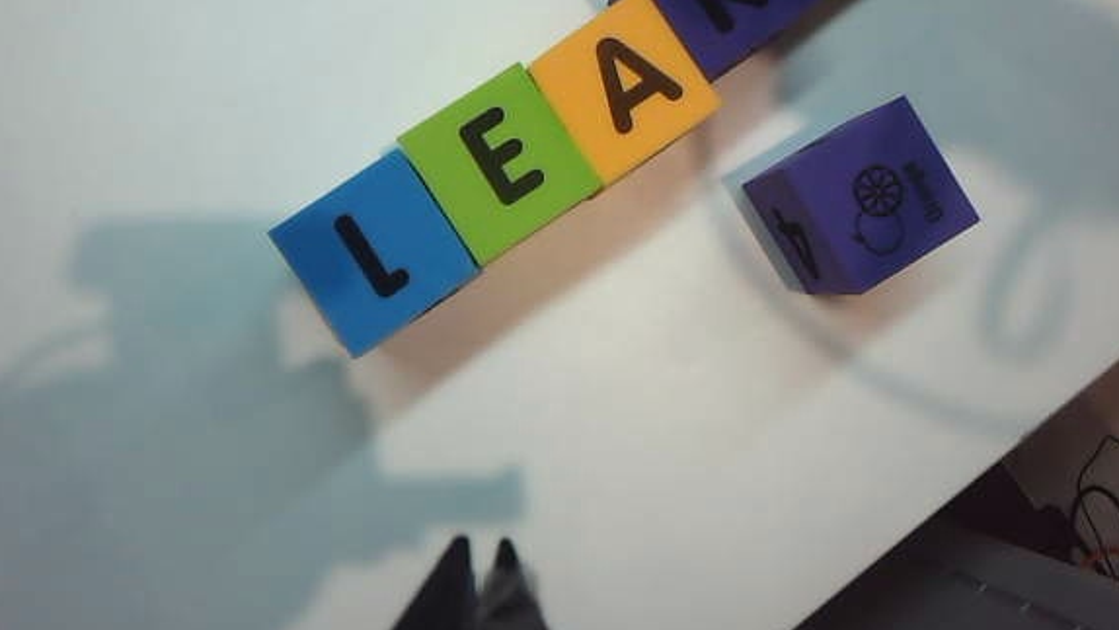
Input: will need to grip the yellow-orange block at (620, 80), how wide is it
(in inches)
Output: About 1.9 in.
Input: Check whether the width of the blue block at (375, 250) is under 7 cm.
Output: Yes.
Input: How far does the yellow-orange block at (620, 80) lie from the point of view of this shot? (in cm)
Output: About 29.4 cm.
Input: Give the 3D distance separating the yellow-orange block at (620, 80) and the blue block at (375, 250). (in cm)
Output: About 9.8 cm.
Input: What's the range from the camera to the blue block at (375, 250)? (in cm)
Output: About 28.5 cm.
